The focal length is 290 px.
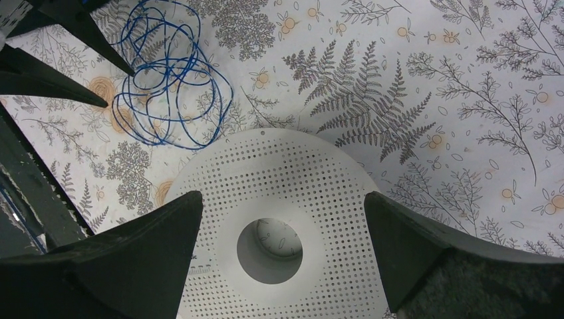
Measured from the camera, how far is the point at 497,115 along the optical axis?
259mm

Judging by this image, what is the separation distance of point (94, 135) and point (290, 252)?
26.2cm

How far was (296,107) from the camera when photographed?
0.953ft

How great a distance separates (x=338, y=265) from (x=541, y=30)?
27.0 cm

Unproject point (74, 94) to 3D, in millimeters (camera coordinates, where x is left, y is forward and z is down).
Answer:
(167, 226, -54)

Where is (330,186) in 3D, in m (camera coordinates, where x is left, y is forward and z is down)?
(-0.035, 0.222, 0.018)

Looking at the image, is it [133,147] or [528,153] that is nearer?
[528,153]

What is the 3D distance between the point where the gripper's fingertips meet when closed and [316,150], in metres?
0.082

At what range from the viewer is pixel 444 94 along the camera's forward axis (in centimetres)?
26.6

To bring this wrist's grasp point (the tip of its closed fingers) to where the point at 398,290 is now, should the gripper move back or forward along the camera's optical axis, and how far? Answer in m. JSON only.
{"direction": "back", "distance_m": 0.043}

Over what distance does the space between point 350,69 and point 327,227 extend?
155 millimetres

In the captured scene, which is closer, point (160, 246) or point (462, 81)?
point (160, 246)

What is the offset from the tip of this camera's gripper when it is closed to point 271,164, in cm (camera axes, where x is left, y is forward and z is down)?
(1.0, 8.0, -1.7)

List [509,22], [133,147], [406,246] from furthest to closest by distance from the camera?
[133,147] > [509,22] > [406,246]

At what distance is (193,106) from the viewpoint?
1.016 feet

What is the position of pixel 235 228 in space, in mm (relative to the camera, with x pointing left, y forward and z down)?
(41, 237, 55)

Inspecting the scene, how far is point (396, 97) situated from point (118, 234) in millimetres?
258

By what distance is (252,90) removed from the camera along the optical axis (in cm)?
29.8

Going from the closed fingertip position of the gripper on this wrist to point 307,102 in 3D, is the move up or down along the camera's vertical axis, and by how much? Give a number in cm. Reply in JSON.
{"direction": "up", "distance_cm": 7.9}

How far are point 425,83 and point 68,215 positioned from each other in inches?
16.64

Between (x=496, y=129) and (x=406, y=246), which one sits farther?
(x=496, y=129)

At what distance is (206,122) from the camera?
0.308 meters

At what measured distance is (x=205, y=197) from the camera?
240 mm

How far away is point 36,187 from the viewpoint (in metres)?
0.349

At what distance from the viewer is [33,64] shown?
205 millimetres

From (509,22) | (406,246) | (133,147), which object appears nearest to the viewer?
(406,246)

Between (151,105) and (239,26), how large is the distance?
0.424 ft
